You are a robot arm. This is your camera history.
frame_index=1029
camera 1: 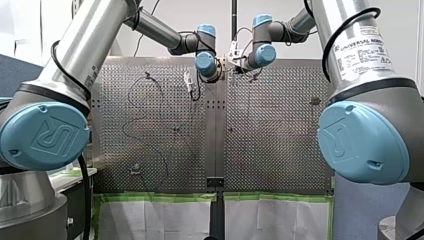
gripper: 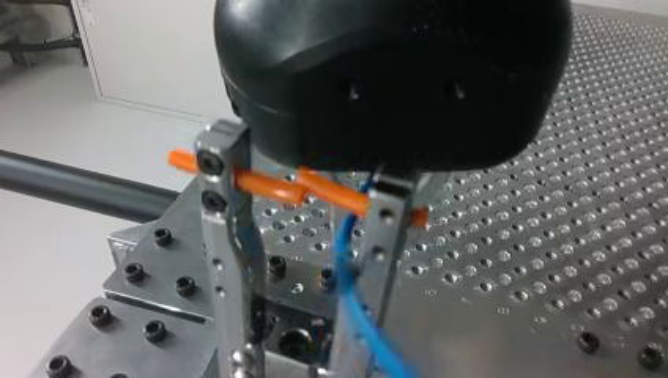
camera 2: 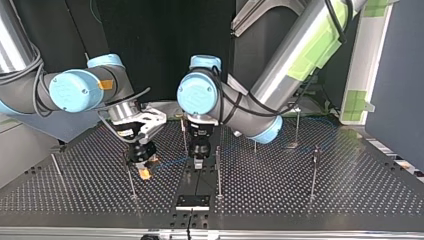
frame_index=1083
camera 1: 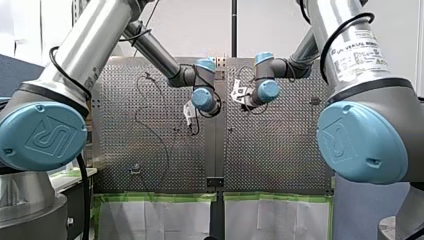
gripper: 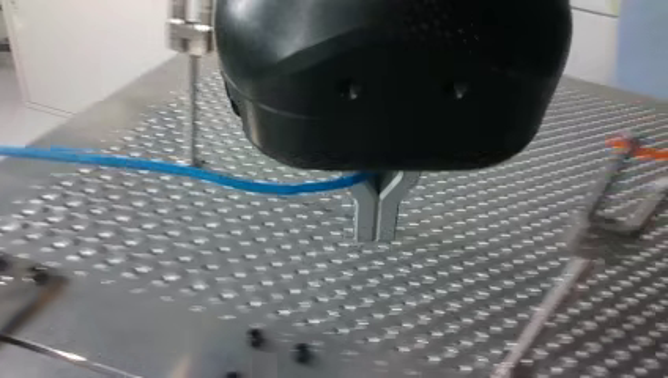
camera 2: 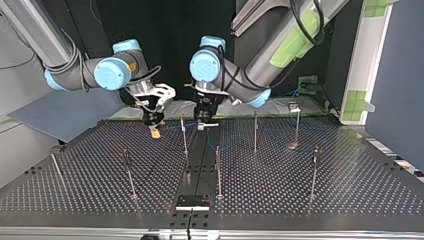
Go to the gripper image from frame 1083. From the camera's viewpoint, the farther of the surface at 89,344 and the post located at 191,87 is the post located at 191,87.
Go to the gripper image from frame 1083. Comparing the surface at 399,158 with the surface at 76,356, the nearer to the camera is the surface at 399,158.
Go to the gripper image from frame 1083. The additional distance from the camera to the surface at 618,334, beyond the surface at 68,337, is 2.9 inches.
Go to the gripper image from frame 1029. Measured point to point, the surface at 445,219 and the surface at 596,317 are 4.1 inches apart.
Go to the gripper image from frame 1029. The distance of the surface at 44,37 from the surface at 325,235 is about 80.8 inches.
